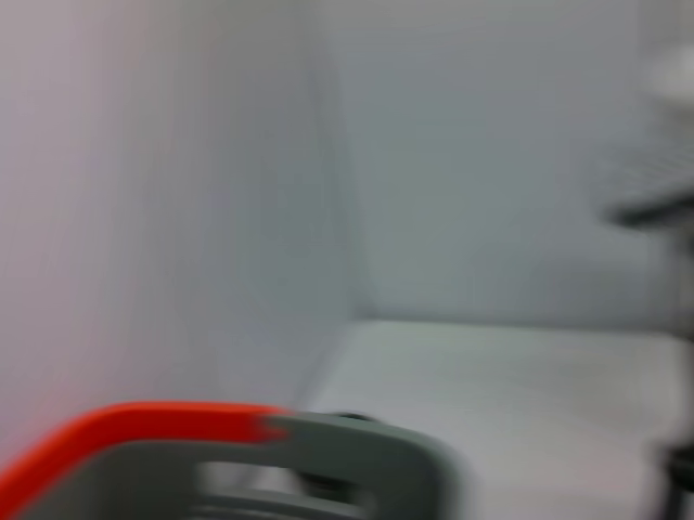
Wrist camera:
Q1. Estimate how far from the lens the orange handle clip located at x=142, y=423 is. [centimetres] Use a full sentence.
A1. From the viewpoint of this photo, the orange handle clip located at x=142, y=423 is 41.9 centimetres away.

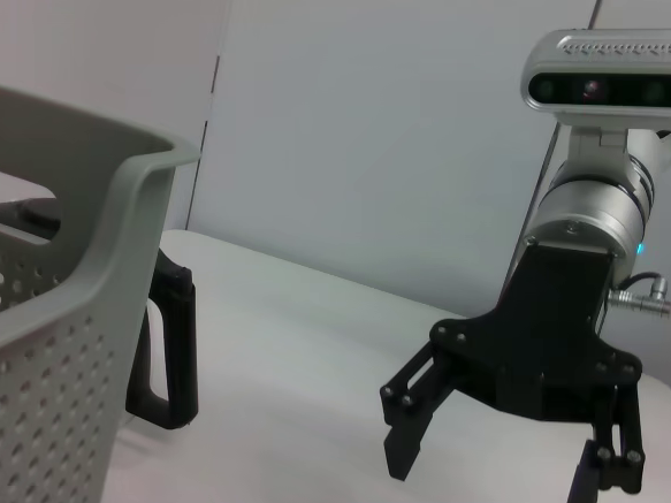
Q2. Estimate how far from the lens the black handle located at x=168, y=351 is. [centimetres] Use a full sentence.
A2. From the viewpoint of this photo, the black handle located at x=168, y=351 is 37.8 centimetres away.

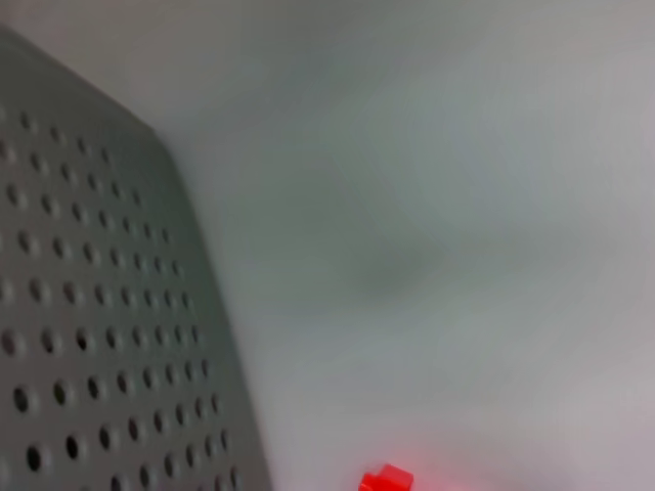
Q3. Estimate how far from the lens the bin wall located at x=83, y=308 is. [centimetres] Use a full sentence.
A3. From the viewpoint of this photo, the bin wall located at x=83, y=308 is 13.2 centimetres away.

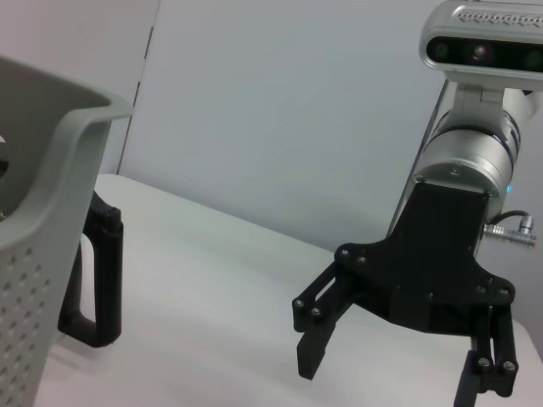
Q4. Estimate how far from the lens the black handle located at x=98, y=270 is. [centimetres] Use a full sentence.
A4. From the viewpoint of this photo, the black handle located at x=98, y=270 is 36.8 centimetres away.

